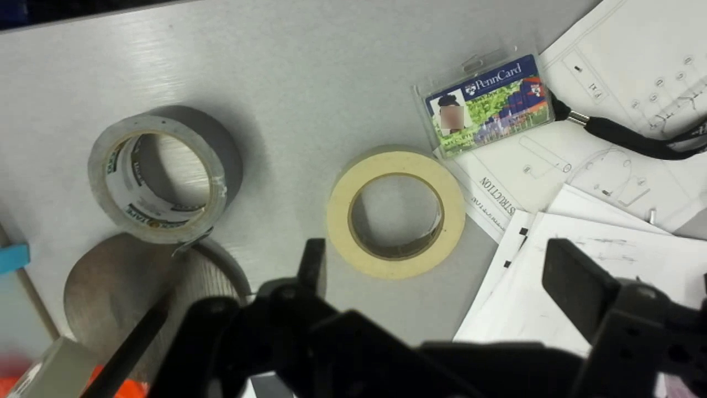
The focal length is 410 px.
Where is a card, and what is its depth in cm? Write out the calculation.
Location: (486, 105)
Opposite edges: (477, 75), (500, 139)
Span in pixels = √((500 − 477)² + (139 − 75)²) = 68 px
Real span ≈ 5.6 cm
Depth = focal length × real span ÷ span in pixels = 410 × 5.6 ÷ 68 = 33.8 cm
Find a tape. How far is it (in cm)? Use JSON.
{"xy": [397, 267], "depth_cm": 36.4}
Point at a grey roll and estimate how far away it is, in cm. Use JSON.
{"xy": [223, 155], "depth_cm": 31.1}
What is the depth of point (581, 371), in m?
0.077
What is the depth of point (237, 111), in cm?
33.3
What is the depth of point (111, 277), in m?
0.377
